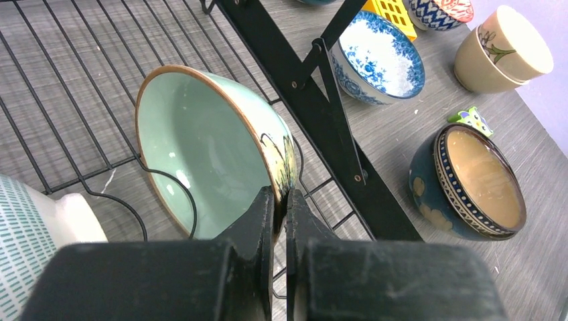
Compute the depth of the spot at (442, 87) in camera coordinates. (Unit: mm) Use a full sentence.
From the viewpoint of this photo, the spot at (442, 87) is 444 mm away.
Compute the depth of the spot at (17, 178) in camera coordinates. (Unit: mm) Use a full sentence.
From the viewpoint of this photo, the spot at (17, 178) is 188 mm away.
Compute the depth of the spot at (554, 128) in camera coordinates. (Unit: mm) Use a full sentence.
From the viewpoint of this photo, the spot at (554, 128) is 537 mm away.
